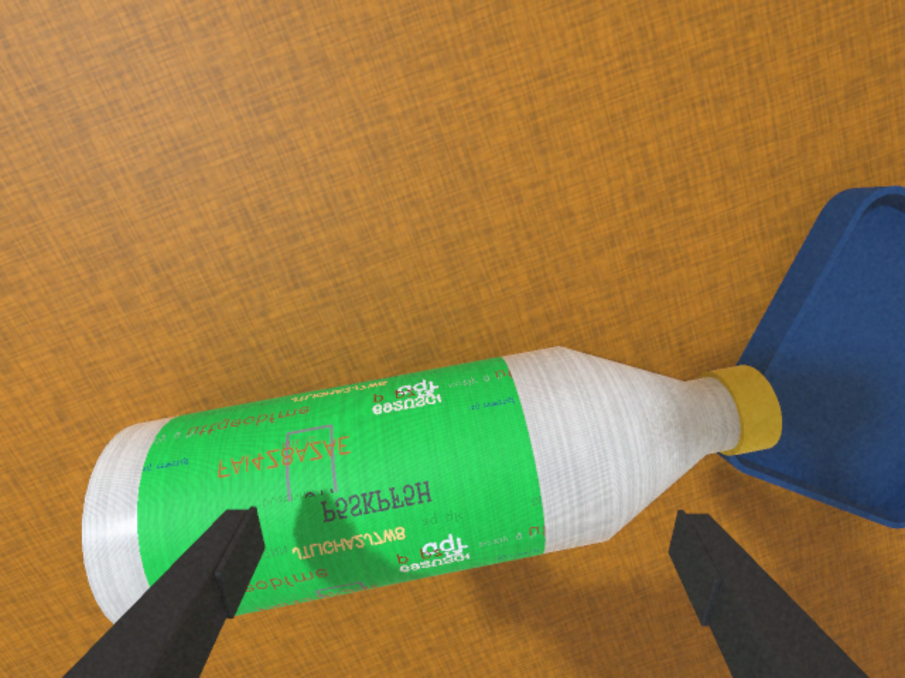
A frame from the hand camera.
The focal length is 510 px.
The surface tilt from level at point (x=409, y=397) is 70 degrees.
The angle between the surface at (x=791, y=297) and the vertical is 0 degrees.
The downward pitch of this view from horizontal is 75 degrees.
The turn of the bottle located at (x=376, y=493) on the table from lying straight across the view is 9 degrees.
